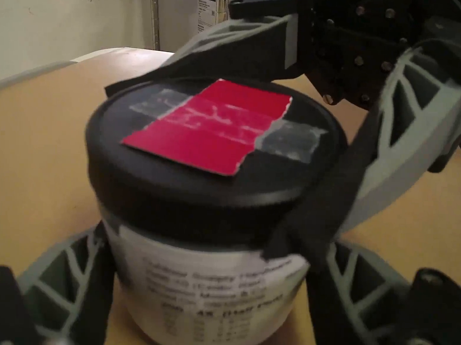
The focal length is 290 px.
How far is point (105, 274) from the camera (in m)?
0.09
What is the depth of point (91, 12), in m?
0.85
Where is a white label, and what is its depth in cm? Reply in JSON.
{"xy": [199, 302], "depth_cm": 7.5}
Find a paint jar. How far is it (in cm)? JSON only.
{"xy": [189, 229], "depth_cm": 6.2}
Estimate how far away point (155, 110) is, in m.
0.08
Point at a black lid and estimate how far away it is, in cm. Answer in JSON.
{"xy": [163, 197], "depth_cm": 5.9}
